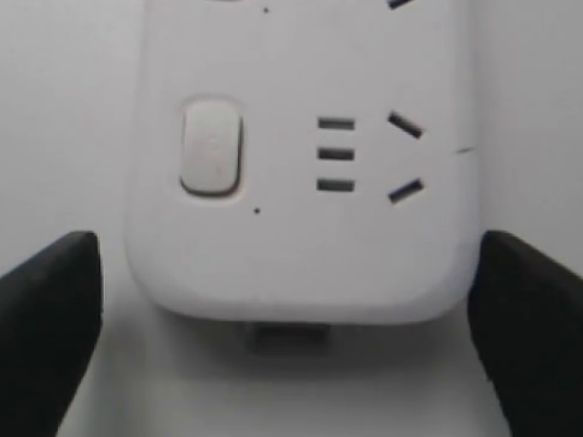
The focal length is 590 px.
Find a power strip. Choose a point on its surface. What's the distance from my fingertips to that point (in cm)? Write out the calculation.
Where the fingertips would meet: at (293, 298), depth ≈ 12.0 cm
Power strip: at (304, 187), depth ≈ 11.7 cm
Ahead = object depth − fingertip depth = 11.7 − 12.0 = -0.3 cm
Right of the fingertips ≈ 0.2 cm
Down from the fingertips ≈ -2.2 cm
Total distance = √(ahead² + right² + down²) = √((-0.3)² + 0.2² + (-2.2)²) = 2.2 cm
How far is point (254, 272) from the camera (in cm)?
11.2
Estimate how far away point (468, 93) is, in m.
0.126
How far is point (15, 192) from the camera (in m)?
0.138
